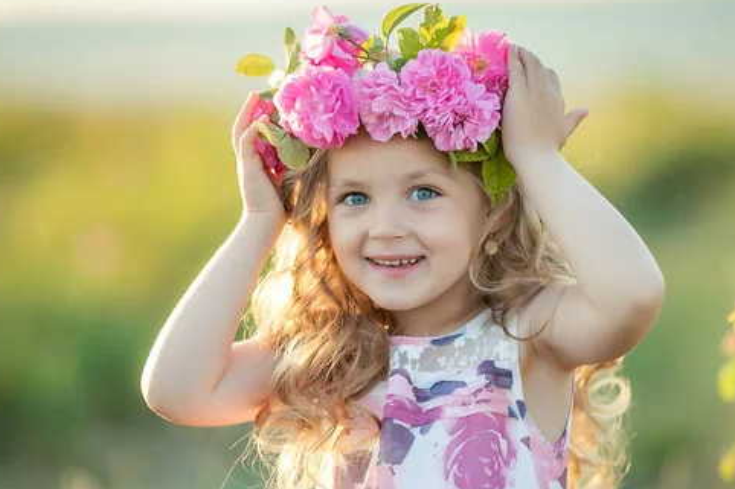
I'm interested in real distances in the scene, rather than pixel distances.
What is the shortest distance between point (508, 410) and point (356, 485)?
12.3 inches

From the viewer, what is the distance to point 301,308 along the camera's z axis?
8.41 ft

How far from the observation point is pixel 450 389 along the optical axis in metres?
2.36

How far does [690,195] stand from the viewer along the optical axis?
222 inches

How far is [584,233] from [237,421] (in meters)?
0.76

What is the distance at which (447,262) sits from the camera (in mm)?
2334

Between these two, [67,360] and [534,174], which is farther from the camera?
[67,360]

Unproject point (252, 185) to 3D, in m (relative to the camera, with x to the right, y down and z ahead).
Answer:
(-0.21, -0.11, 2.50)

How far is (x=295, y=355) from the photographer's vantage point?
2.48m

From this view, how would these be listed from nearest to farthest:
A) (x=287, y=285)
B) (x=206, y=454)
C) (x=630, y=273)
(x=630, y=273) → (x=287, y=285) → (x=206, y=454)

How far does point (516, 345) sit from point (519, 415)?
122 millimetres

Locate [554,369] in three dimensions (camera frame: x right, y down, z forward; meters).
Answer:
(0.33, 0.22, 2.40)

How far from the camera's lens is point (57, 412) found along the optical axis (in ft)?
17.9

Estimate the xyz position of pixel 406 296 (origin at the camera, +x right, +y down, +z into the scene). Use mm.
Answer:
(67, 90, 2341)

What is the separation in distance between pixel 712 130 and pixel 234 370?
378 cm

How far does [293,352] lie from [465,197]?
0.44 meters

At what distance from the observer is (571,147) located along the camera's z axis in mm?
5244

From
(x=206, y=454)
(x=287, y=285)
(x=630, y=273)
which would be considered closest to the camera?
(x=630, y=273)

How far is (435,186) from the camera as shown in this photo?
232 centimetres

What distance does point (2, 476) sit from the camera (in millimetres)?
5168

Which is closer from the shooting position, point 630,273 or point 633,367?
point 630,273

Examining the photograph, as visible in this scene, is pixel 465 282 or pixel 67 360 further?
pixel 67 360

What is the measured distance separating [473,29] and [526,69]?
13 centimetres
